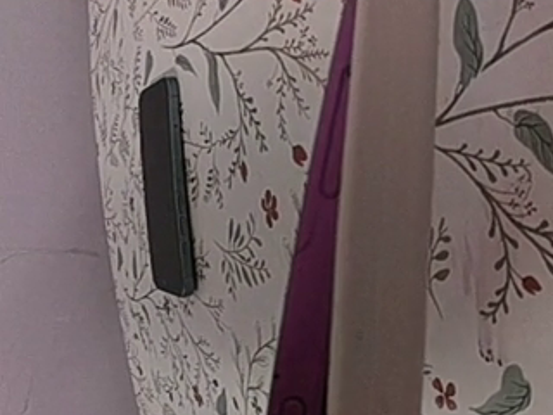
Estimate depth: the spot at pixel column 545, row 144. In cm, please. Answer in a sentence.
The spot at pixel column 545, row 144 lies at roughly 14.4 cm from the camera.
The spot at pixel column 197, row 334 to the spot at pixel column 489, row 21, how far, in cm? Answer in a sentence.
The Euclidean distance from the spot at pixel column 197, row 334 to the spot at pixel column 489, row 21 measures 30.8 cm.
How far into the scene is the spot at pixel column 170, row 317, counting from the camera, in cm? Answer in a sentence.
The spot at pixel column 170, row 317 is at a depth of 45.6 cm.
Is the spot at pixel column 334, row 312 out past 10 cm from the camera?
nope
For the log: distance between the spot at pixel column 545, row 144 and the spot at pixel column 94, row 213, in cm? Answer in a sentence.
Measured point to point, the spot at pixel column 545, row 144 and the spot at pixel column 94, row 213 are 61.5 cm apart.
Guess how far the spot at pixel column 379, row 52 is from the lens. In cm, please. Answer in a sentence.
From where the picture was taken, the spot at pixel column 379, row 52 is about 7.7 cm away.
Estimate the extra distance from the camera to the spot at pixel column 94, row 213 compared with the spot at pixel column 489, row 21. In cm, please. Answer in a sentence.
From the camera, the spot at pixel column 94, row 213 is more distant than the spot at pixel column 489, row 21 by 53.1 cm.
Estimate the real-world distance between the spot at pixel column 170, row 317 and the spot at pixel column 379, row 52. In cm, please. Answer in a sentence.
The 3D distance between the spot at pixel column 170, row 317 and the spot at pixel column 379, row 52 comes to 40.6 cm.
